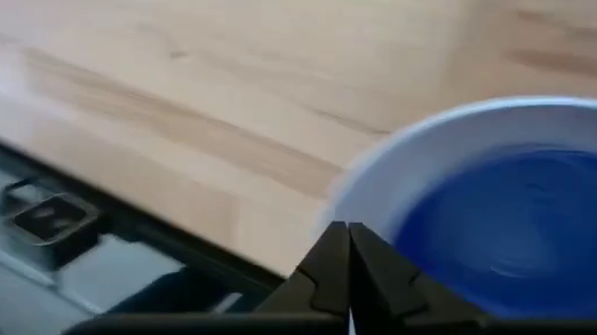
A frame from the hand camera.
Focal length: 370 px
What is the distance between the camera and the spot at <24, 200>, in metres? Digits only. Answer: 0.306
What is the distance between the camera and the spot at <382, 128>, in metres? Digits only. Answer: 0.191
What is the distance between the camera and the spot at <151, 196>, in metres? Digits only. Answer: 0.279
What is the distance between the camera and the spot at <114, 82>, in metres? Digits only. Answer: 0.250
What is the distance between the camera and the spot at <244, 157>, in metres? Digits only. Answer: 0.233
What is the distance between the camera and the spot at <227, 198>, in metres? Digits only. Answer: 0.251
